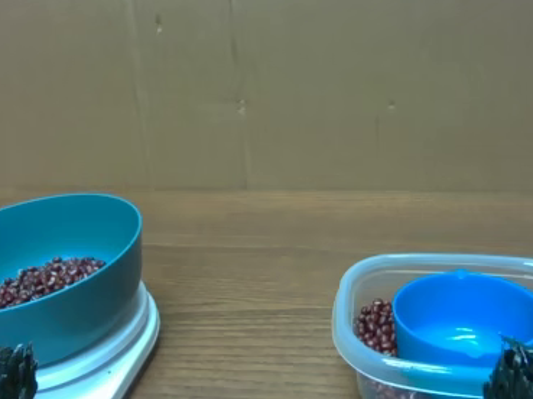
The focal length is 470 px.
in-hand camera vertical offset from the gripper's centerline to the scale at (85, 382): down: 7 inches
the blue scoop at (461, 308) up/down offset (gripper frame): down: 5 inches
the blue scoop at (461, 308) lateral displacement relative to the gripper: right: 5 inches
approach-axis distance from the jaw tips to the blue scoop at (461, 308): 7 inches
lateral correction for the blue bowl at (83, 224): left
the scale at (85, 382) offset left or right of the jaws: left: 5 inches
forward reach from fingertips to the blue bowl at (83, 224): 12 inches
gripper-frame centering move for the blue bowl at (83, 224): left: 6 inches, down: 5 inches
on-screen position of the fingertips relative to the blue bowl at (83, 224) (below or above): below
